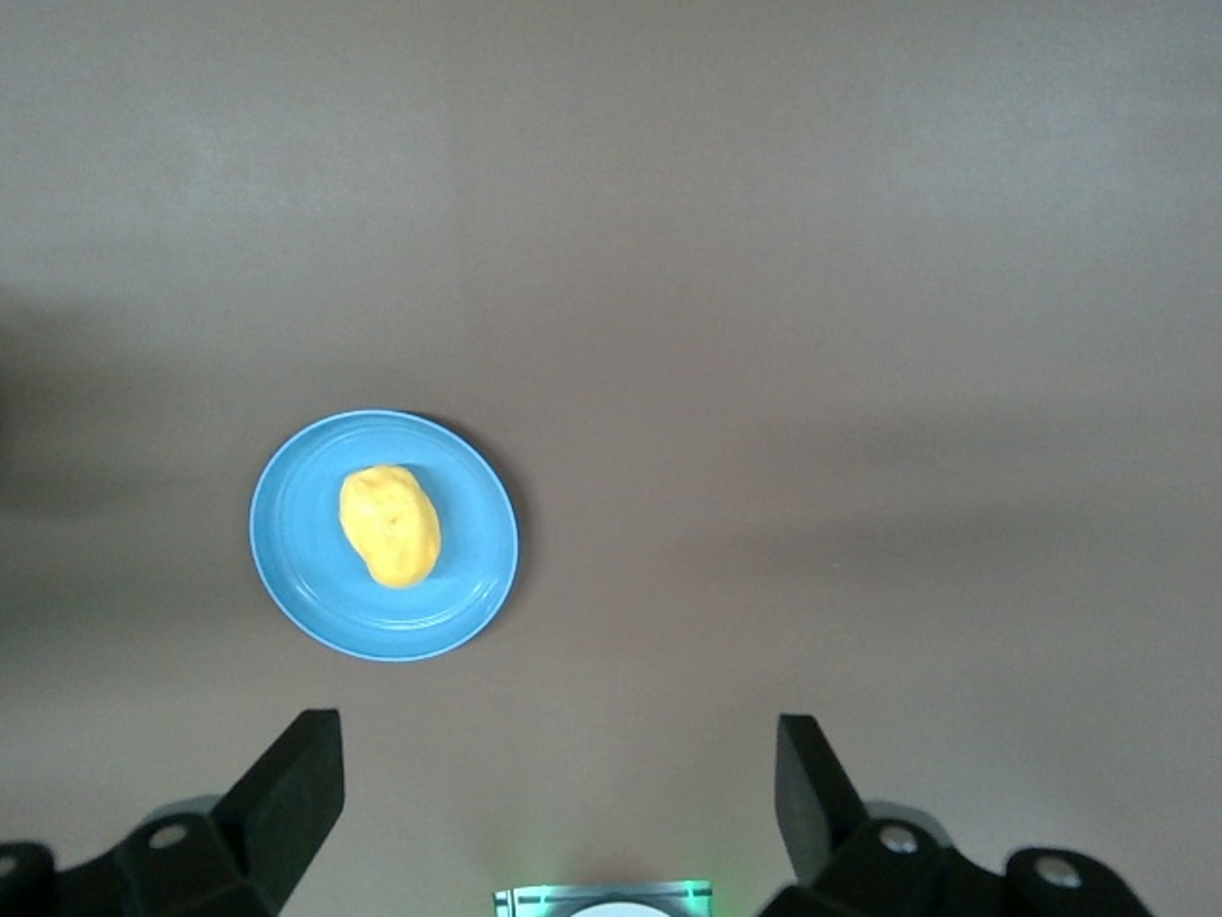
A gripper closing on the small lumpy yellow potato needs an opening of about 0.062 m.
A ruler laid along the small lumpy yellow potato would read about 0.087 m.
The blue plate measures 0.198 m across.
